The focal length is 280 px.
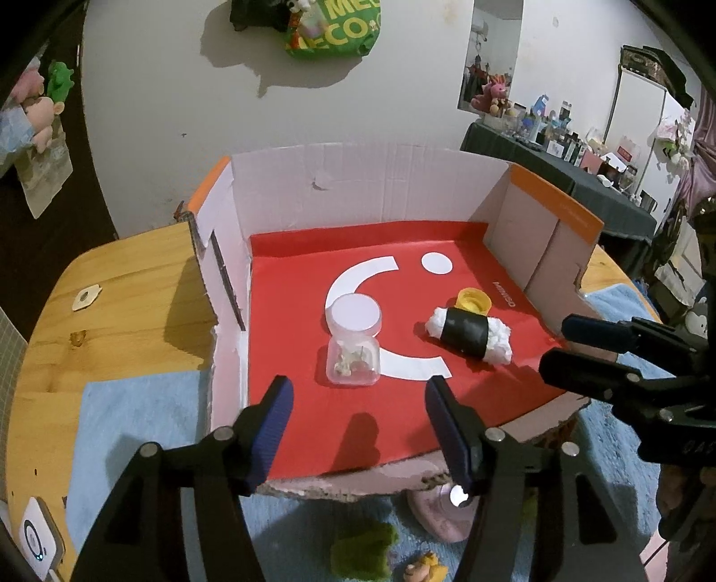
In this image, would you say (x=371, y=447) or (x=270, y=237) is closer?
(x=371, y=447)

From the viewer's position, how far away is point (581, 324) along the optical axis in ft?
0.455

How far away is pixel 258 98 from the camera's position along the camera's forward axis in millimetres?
804

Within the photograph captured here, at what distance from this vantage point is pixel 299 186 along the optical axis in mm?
216

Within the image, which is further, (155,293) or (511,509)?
(155,293)

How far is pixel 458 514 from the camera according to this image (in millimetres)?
105

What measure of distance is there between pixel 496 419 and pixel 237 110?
1.253 meters

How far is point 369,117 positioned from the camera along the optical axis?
3.201 feet

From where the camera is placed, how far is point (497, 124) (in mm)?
950

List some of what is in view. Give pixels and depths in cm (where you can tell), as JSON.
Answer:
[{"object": "wooden table", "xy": [134, 291], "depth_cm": 22.7}, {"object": "yellow cap", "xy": [474, 302], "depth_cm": 22.3}, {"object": "small clear jar", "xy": [353, 363]}, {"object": "open cardboard box", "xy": [358, 178], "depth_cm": 22.5}, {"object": "green plush", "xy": [365, 553]}, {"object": "black band", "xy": [468, 336]}]

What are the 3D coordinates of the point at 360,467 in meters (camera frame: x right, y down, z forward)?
(0.001, 0.088, 0.136)

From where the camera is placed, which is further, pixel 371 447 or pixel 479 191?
pixel 479 191

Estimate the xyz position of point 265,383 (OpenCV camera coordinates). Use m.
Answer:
(-0.062, 0.048, 0.170)

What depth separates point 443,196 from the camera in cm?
25.3

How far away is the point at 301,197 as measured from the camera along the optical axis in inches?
8.80

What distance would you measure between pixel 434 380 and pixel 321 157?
0.194 meters

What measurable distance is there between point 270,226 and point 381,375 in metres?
0.163

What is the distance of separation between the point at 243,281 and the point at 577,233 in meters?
0.286
